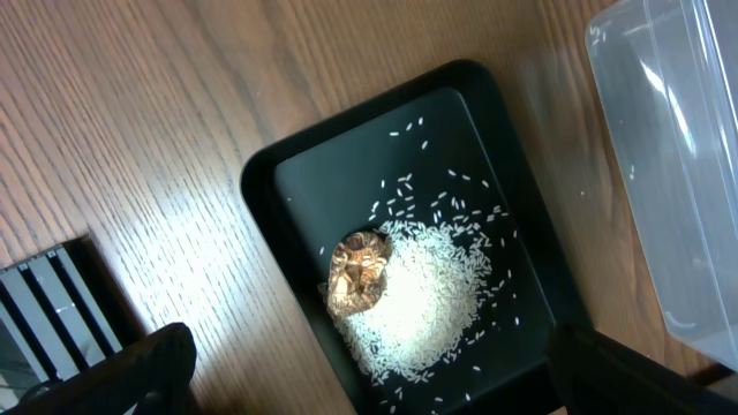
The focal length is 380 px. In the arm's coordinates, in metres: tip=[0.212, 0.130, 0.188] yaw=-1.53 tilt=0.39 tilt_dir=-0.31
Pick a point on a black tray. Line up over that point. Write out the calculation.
Black tray: at (314, 176)
Where the gripper would land: (334, 228)
Error right in the image ≈ -0.014 m
Error up in the image ≈ 0.040 m
Image right, in the arm's axes = (cos(yaw), sin(yaw)) = (cos(-1.53), sin(-1.53)) = (0.041, -0.999)
Image up, in the arm's axes = (-sin(yaw), cos(yaw)) = (0.999, 0.041)
Move = error right × image right + error up × image up = -0.014 × (0.041, -0.999) + 0.040 × (0.999, 0.041) = (0.039, 0.016) m
New position = tip + move = (0.212, 0.130) + (0.039, 0.016) = (0.251, 0.146) m
Distance to move = √(0.039² + 0.016²) = 0.042 m
Lined up already (within 0.02 m)? 0.042 ≥ 0.02, so no
